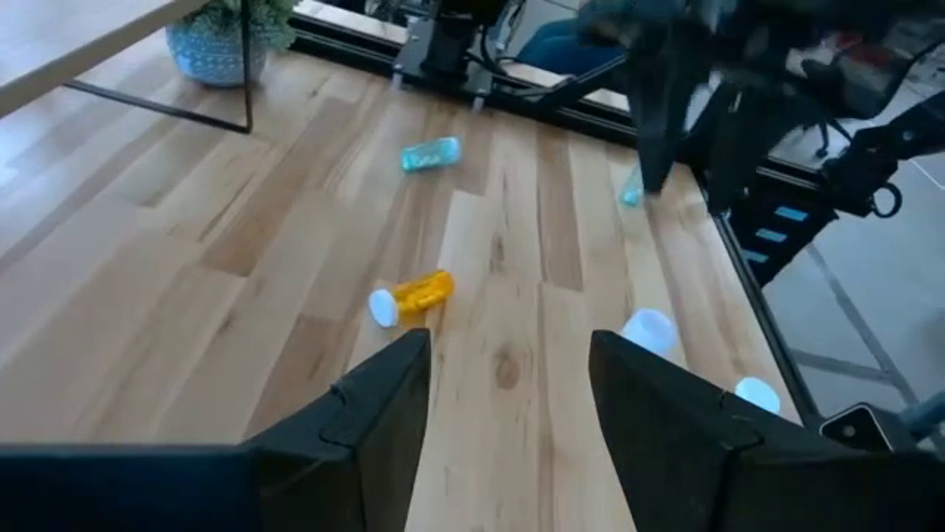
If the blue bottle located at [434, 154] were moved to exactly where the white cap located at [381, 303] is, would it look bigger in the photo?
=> yes
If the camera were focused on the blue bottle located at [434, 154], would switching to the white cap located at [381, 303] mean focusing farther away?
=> no
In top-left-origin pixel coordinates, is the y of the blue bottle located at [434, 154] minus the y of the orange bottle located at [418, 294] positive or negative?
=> negative
